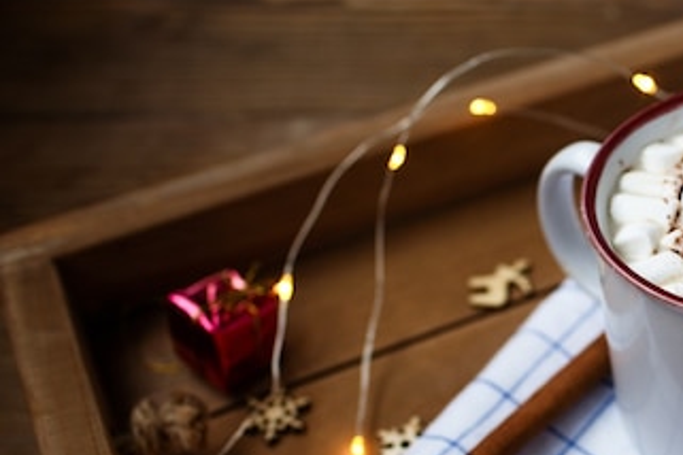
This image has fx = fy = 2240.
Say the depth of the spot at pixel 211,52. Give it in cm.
80.5 centimeters
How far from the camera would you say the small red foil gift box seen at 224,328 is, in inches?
23.8 inches
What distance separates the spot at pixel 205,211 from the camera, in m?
0.627 meters
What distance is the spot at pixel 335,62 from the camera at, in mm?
802 millimeters
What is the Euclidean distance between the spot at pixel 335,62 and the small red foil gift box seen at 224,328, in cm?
22.0 centimeters
